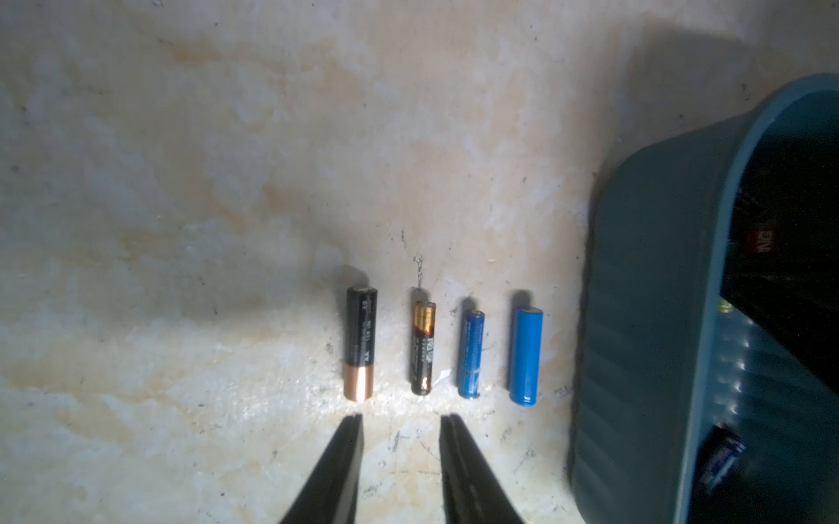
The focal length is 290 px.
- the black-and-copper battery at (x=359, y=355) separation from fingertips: 4 cm
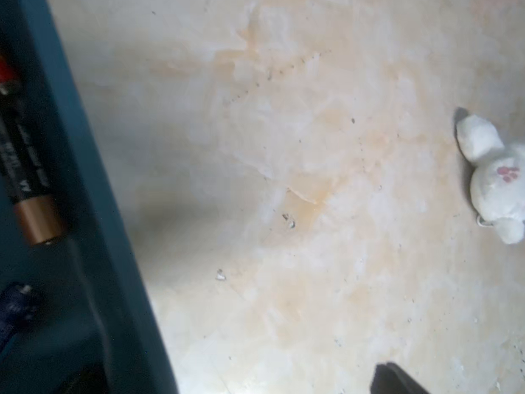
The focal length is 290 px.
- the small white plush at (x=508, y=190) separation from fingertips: 27 cm
